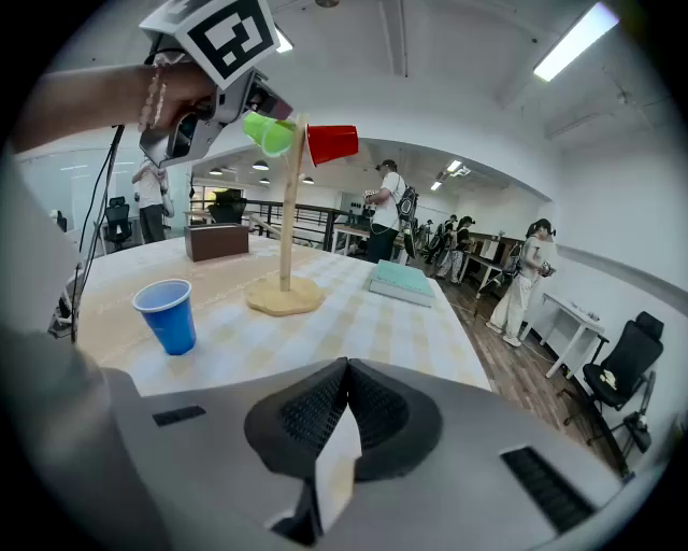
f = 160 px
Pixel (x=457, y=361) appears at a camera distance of 22 centimetres.
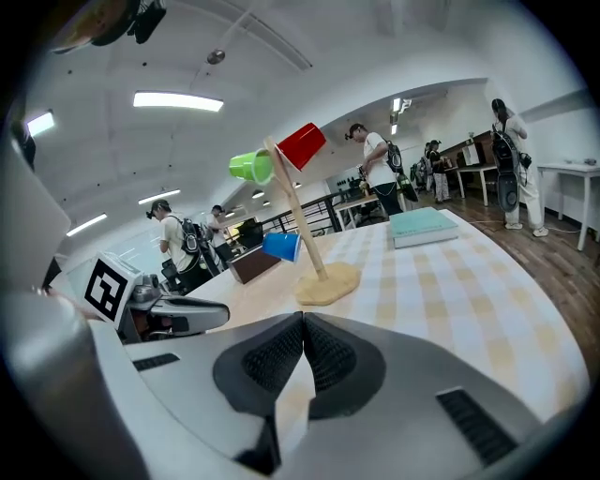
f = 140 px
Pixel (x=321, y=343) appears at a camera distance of 8 centimetres.
